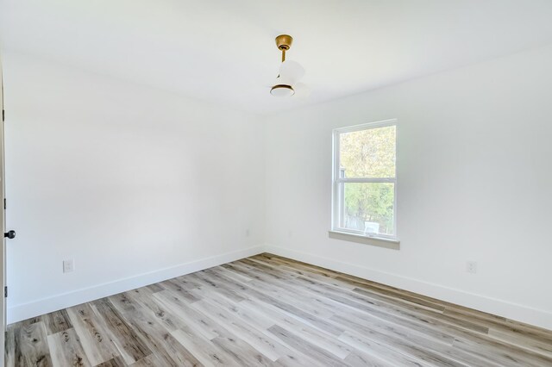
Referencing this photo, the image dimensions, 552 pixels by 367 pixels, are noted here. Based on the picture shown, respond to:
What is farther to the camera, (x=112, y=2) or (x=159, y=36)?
(x=159, y=36)

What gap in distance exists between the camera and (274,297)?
9.41 feet

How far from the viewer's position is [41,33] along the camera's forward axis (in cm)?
207

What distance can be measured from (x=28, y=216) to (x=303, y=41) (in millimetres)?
2843

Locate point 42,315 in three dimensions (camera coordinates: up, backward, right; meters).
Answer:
(-1.20, -2.44, -2.12)

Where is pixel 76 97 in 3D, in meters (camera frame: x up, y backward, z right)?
(0.85, -2.68, -1.99)

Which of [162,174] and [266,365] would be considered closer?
[266,365]

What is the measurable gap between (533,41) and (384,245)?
2.30 m

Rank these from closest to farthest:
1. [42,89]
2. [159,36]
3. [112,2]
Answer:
1. [112,2]
2. [159,36]
3. [42,89]

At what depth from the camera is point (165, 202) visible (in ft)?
10.9

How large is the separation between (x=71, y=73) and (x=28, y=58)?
1.03 ft

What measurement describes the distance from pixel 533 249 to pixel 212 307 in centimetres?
293

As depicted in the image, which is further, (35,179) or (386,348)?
(35,179)

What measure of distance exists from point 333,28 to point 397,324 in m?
2.47

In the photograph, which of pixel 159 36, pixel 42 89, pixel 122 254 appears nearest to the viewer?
pixel 159 36

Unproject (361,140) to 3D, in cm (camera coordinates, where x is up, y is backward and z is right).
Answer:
(56, -351, 112)

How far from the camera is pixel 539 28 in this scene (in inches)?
78.9

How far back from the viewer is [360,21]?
1.91 meters

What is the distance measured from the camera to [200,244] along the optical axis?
3.72m

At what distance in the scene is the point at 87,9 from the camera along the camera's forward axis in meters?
1.79

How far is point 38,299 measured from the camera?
2.46 m

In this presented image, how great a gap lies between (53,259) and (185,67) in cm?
223

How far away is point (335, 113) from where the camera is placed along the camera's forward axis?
3.68 meters
